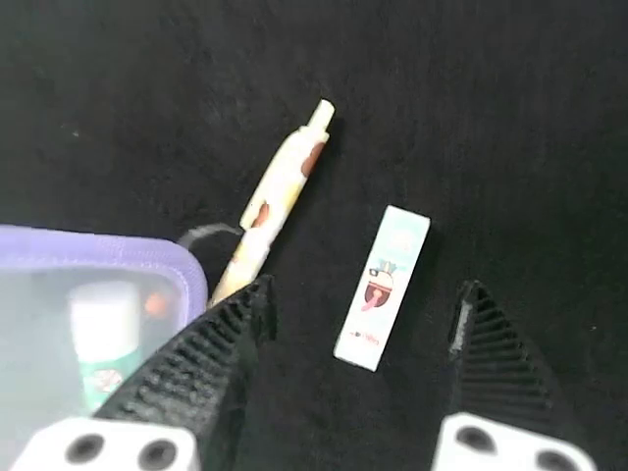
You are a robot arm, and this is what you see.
Which is the more distant of the spot at pixel column 132, row 300 and the eraser at pixel column 382, row 287? Answer: The spot at pixel column 132, row 300
how far away is the spot at pixel column 601, row 170 from the camera in this shot
Measure in millimeters. Answer: 174 millimeters
Let me know the depth of the spot at pixel column 191, row 137. Measure in millimeters. Answer: 207 millimeters
I need the actual distance from the spot at pixel column 601, row 170 to the eraser at pixel column 382, row 287, not the on-screen one. Measure in millimeters. Answer: 97 millimeters
The spot at pixel column 85, row 97 — depth (millimeters)? Answer: 218 millimeters
